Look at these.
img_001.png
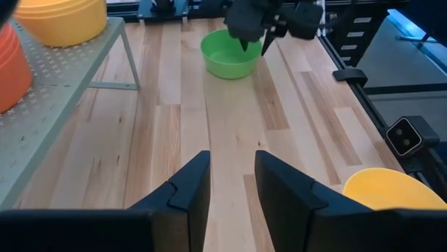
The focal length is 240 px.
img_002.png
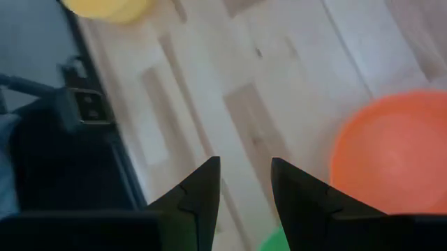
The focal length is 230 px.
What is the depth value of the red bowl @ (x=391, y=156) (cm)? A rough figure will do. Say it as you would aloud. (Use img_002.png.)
Twenty centimetres.
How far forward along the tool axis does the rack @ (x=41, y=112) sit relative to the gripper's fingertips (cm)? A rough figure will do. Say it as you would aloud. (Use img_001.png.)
Thirteen centimetres.
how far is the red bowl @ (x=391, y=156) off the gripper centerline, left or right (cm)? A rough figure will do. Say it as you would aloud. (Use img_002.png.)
Fourteen centimetres to the right.
